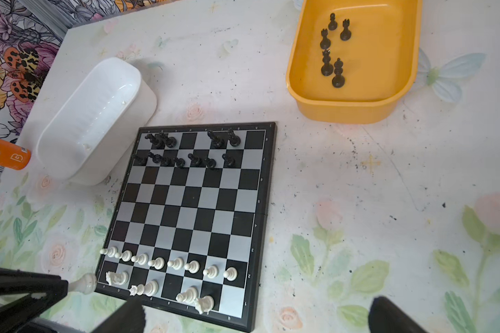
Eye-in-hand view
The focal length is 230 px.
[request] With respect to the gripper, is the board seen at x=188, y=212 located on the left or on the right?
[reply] Left.
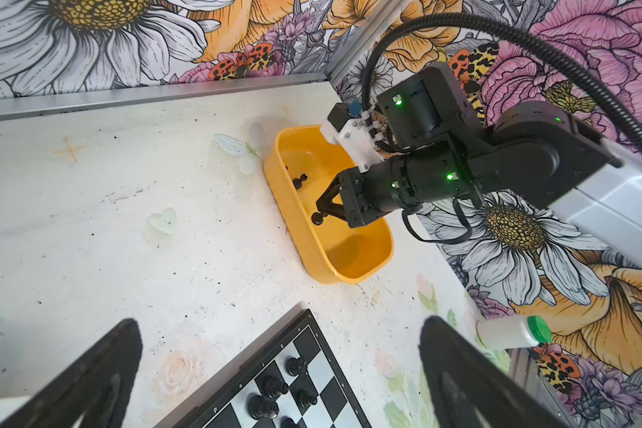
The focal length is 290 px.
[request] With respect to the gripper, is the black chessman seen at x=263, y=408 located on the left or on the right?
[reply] Left.
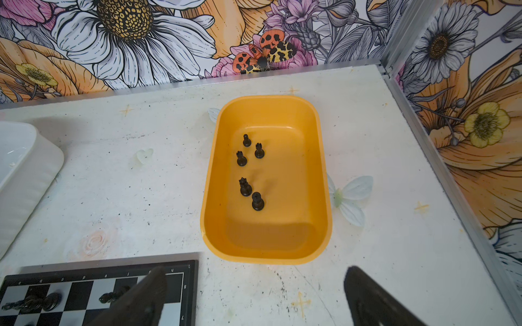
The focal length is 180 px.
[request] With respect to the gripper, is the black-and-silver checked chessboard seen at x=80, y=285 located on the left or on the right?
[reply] Left.
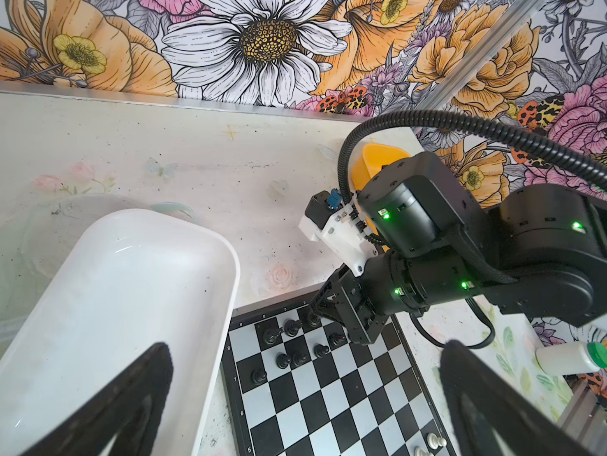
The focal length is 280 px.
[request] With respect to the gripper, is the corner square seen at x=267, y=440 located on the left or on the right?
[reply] Left.
